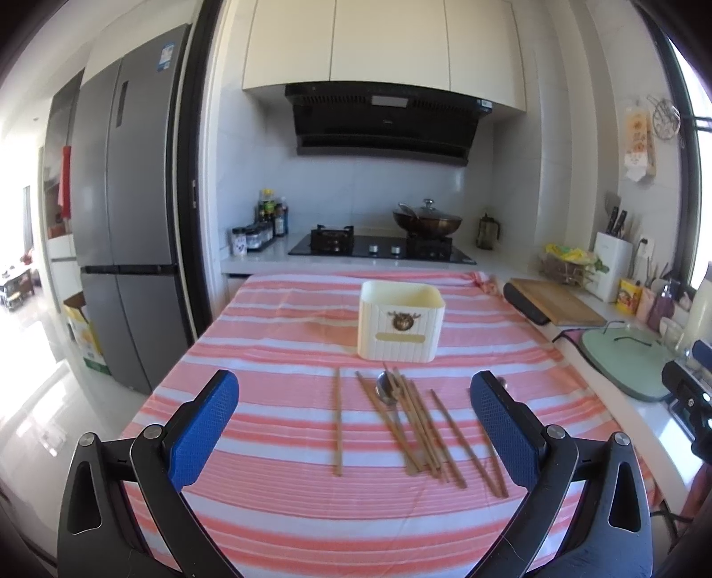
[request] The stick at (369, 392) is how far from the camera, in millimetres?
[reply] Approximately 444 millimetres.
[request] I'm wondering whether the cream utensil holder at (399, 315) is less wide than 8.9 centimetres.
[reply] nope
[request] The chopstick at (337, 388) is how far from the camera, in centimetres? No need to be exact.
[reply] Estimated at 45 centimetres.
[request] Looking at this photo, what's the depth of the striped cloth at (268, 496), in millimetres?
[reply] The camera is 249 millimetres from the striped cloth at (268, 496).
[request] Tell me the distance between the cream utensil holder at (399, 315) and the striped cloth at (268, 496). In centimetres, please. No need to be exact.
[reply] Around 36 centimetres, point to point.
